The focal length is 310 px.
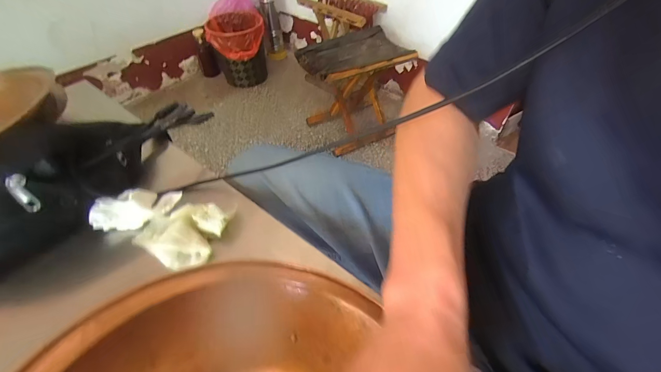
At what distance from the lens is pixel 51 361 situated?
0.17 metres

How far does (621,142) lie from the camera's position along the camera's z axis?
0.20 metres

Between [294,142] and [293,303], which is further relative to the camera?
[294,142]

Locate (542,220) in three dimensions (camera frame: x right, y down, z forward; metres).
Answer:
(0.171, 0.027, 0.251)

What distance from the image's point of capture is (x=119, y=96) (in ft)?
4.37

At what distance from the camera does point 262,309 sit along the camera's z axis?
270 millimetres

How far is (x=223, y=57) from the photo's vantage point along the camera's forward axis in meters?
1.32

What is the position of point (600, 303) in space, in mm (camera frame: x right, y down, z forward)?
(187, 81, 215)

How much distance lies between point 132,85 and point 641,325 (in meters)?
1.68

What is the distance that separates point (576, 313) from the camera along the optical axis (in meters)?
0.23

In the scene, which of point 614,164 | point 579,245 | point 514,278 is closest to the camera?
point 614,164

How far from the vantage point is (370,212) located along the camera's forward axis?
0.40 metres

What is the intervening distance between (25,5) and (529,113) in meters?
1.56

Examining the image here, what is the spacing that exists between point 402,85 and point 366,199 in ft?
3.19

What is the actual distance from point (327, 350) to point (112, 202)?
0.964 feet

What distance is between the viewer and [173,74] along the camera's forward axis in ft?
5.08

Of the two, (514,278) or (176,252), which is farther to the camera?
(176,252)

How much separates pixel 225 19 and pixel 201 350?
1545 millimetres

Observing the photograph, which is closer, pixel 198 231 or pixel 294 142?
pixel 198 231

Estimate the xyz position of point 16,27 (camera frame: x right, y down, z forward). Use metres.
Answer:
(-1.137, -0.575, 1.124)

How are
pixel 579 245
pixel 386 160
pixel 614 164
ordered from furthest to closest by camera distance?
pixel 386 160 > pixel 579 245 > pixel 614 164

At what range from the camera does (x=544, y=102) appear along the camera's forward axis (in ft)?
0.73

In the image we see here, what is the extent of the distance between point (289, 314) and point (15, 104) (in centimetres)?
55.4
